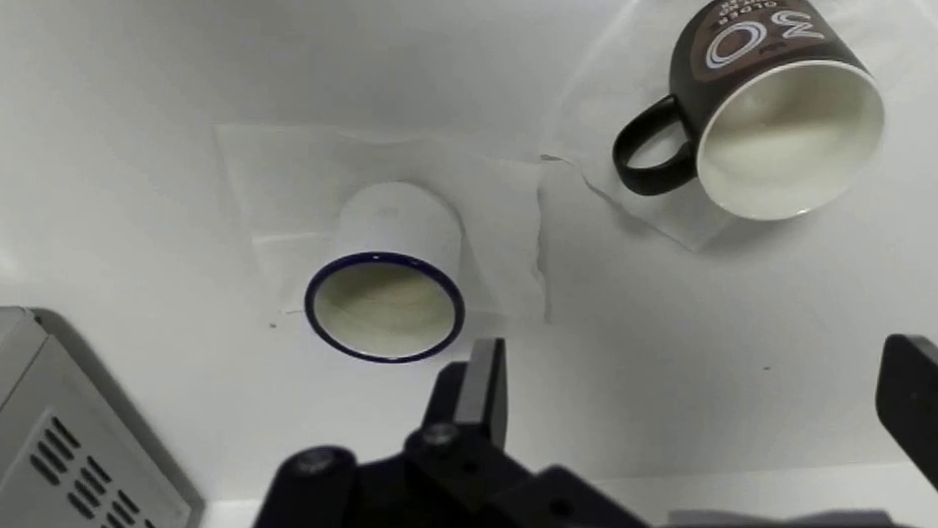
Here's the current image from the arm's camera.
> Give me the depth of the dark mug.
40.4 centimetres
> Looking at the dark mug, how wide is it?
11.2 centimetres
